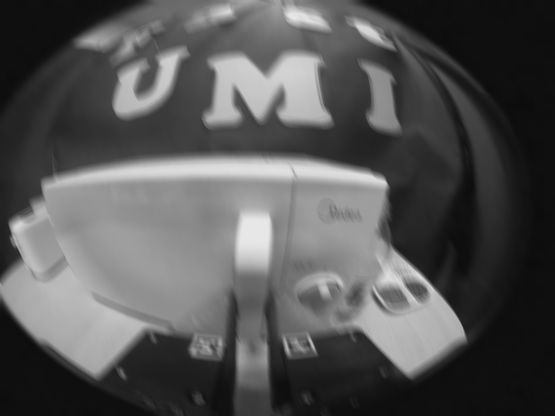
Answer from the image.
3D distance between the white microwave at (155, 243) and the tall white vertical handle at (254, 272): 0.08m
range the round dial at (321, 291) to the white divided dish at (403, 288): 0.27m
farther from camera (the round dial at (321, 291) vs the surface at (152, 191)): The round dial at (321, 291)
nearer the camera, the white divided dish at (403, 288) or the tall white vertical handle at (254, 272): The tall white vertical handle
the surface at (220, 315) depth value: 0.09m
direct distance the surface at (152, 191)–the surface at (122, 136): 0.60m
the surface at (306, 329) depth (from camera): 0.08m
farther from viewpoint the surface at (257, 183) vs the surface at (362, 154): The surface at (362, 154)
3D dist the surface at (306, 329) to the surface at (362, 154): 0.51m
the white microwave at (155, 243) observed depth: 0.11m
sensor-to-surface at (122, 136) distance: 0.43m
